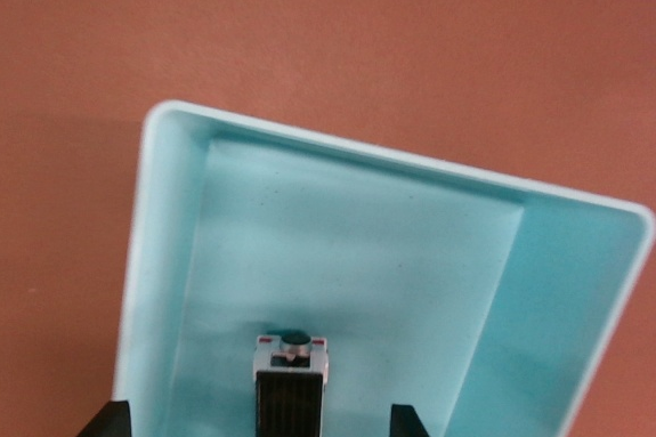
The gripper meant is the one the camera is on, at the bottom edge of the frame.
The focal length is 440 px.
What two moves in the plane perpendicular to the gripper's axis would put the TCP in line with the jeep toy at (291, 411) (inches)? 0.4 inches right, 2.0 inches down
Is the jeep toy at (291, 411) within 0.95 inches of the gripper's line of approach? no
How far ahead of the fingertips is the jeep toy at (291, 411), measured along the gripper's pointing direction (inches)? 4.2 inches
